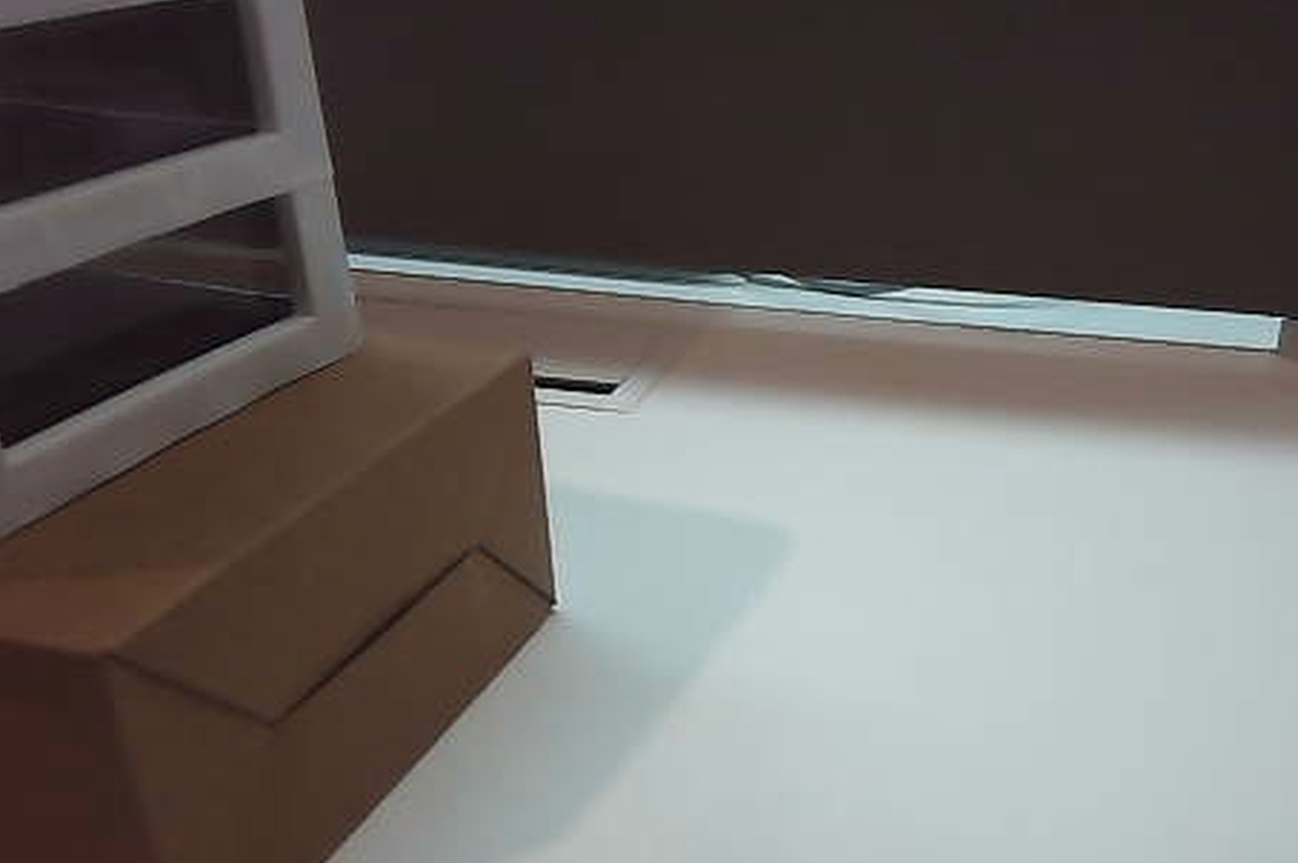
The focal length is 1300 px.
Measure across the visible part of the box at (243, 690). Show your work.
True span: about 10.1 cm
Edge pixels: (127, 475), (332, 852)
Span in pixels = sqrt((332 - 127)^2 + (852 - 475)^2) = 429 px
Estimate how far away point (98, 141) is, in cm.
29.8
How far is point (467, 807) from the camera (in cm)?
34.8
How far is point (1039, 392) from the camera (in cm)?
61.3
